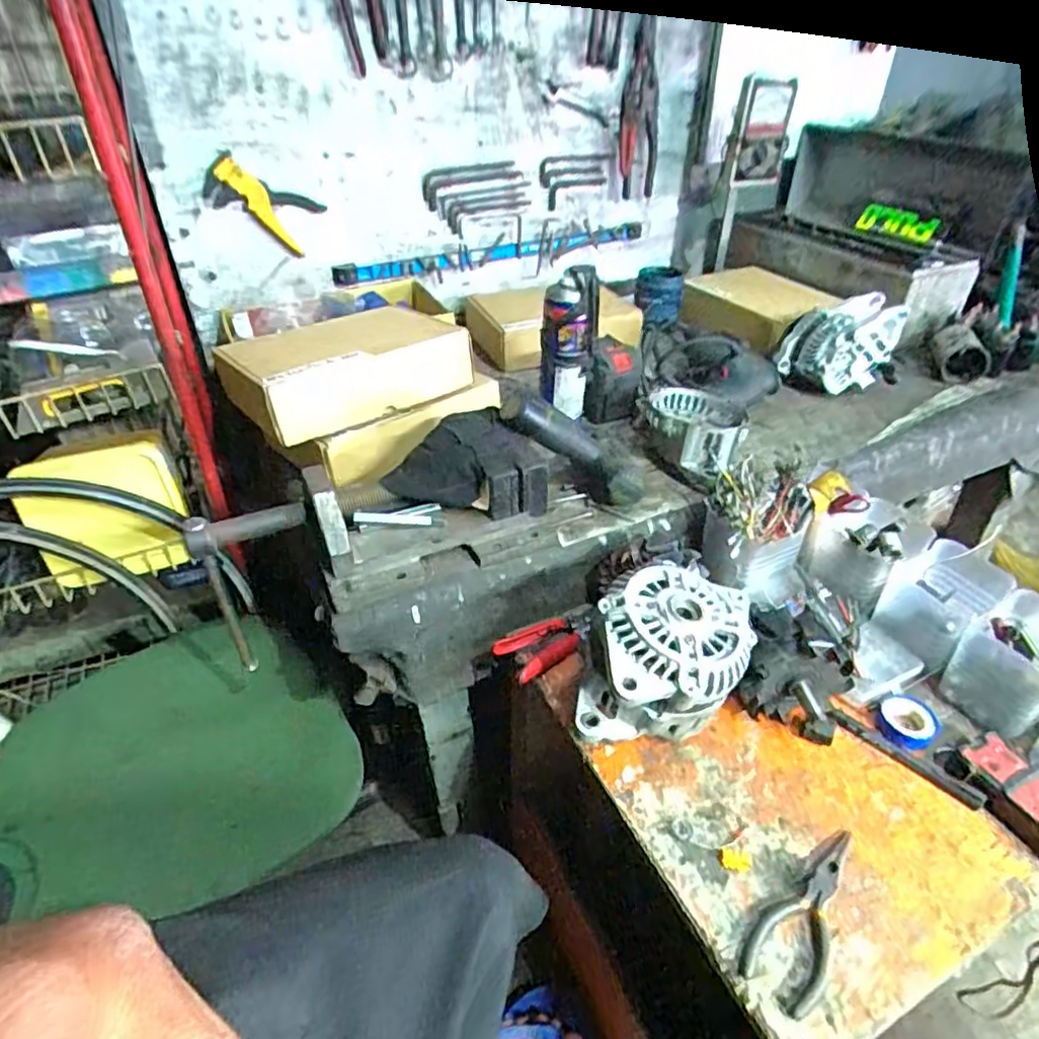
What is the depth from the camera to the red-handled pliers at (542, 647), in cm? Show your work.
Edge pixels: (493, 657), (568, 617)
Physical span across the view: about 9.3 cm
Apparent span = sqrt((568 - 493)^2 + (657 - 617)^2) = 85 px
Focal length: about 640 px
Distance = focal length * physical span / apparent span = 640 * 9.3 / 85 = 70.0 cm
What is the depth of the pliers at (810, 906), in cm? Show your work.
Edge pixels: (829, 838), (797, 1021)
Physical span across the view: about 14.2 cm
Apparent span = sqrt((829 - 797)^2 + (1021 - 838)^2) = 186 px
Distance = focal length * physical span / apparent span = 640 * 14.2 / 186 = 48.9 cm
